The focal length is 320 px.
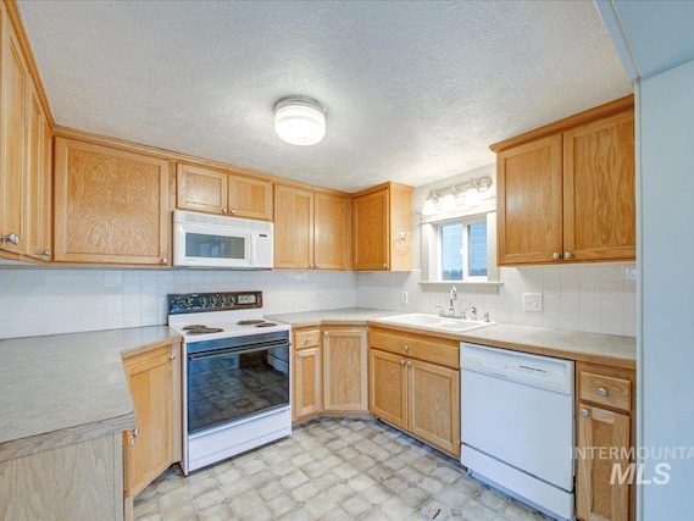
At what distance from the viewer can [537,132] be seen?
1985mm

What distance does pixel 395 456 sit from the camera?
2229 millimetres

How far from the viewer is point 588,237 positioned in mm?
1820

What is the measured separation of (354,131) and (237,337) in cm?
157

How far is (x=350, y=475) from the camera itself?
6.60 ft

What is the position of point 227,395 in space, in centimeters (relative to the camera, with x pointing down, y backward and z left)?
(92, -213, 82)

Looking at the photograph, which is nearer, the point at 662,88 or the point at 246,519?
the point at 662,88

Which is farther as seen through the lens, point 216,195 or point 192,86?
point 216,195

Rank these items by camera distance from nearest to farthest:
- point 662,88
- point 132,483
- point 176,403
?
1. point 662,88
2. point 132,483
3. point 176,403

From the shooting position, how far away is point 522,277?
7.85 ft

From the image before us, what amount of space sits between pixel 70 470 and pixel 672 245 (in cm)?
177

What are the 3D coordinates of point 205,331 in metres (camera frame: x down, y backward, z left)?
(0.49, -2.14, 0.99)

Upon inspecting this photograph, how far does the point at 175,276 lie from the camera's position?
2.49 meters

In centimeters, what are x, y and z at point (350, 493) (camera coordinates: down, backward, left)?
(135, -185, -1)

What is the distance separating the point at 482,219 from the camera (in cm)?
274

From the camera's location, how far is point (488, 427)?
194 cm

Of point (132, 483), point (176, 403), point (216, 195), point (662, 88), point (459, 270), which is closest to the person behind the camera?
point (662, 88)

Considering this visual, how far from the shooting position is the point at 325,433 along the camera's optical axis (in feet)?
8.29

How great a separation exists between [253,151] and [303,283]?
1499 millimetres

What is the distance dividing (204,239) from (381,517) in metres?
2.04

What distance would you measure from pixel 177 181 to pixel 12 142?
1209 millimetres

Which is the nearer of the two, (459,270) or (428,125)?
(428,125)

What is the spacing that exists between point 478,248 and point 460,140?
1012 mm
